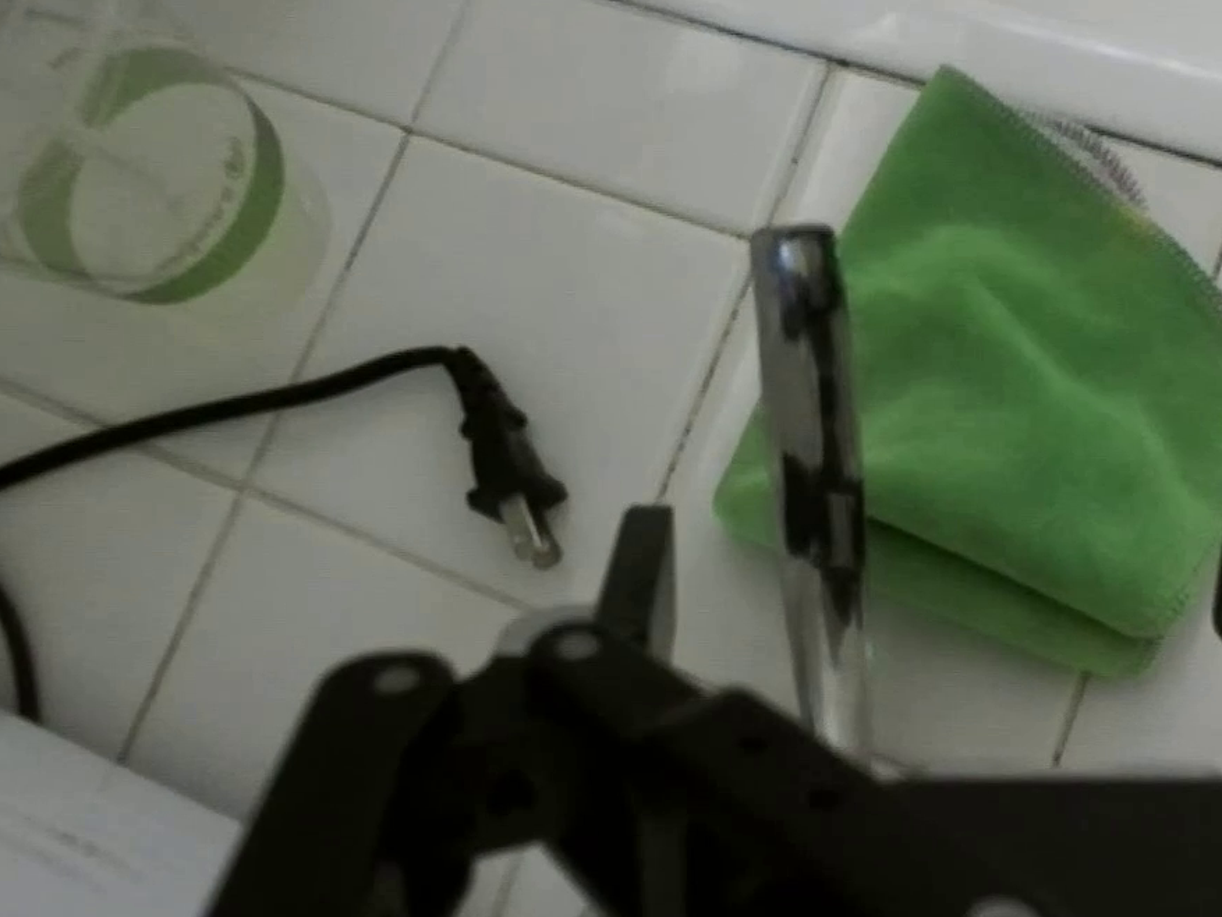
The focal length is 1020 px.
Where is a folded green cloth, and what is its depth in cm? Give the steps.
Pixel: (1047, 383)
Endpoints: (929, 613), (1131, 180)
Span in the image = sqrt((1131 - 929)^2 + (613 - 180)^2) = 478 px
True span: about 12.0 cm
Distance = focal length * true span / span in the image = 1020 * 12.0 / 478 = 25.6 cm
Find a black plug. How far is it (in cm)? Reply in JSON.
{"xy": [510, 460], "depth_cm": 25.7}
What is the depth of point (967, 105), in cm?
25.8
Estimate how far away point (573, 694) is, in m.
0.107
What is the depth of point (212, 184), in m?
0.240
